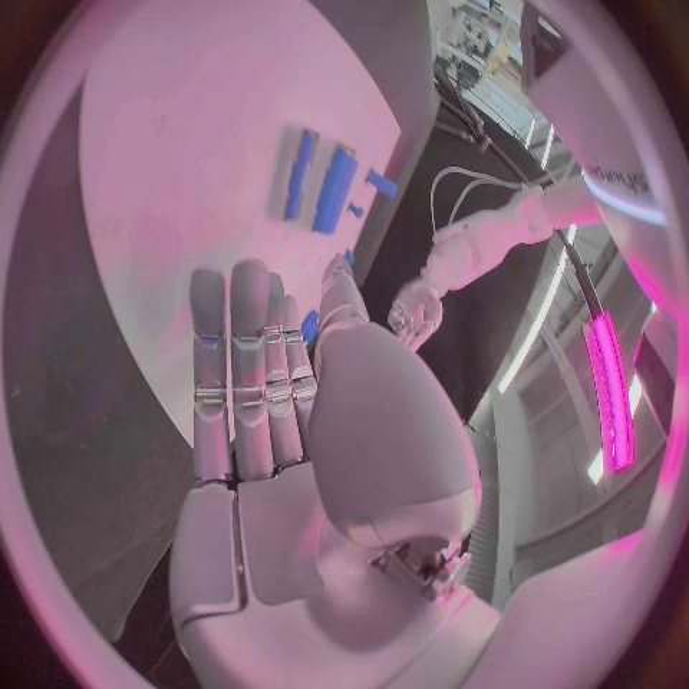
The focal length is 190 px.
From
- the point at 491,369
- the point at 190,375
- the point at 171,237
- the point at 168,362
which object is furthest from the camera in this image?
the point at 491,369

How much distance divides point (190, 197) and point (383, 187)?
241 millimetres

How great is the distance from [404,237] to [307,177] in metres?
0.64

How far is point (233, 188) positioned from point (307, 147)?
5.4 cm

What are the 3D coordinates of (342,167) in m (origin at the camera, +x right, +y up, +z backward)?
(0.004, 0.113, -0.131)

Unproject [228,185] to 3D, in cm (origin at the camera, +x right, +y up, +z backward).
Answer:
(-6.0, 7.0, -8.4)

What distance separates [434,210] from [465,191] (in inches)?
5.34

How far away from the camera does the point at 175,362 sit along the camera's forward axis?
0.351 ft

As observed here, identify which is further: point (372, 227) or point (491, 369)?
point (491, 369)

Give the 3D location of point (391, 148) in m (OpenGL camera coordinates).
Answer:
(0.091, 0.267, -0.261)

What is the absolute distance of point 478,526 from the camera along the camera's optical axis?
89.8 cm

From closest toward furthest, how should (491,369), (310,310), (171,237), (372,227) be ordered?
(171,237) → (310,310) → (372,227) → (491,369)

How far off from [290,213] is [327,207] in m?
0.04

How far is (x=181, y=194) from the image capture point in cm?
6.2

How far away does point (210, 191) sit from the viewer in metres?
0.08

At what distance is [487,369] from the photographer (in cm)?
91.0

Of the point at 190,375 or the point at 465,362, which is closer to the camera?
the point at 190,375

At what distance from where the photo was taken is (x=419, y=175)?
0.57m

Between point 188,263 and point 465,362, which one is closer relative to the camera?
point 188,263

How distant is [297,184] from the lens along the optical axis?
0.395 feet

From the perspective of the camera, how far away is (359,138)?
0.549 feet

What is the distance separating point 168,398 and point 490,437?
2.13m

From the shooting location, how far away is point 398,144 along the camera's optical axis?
280mm
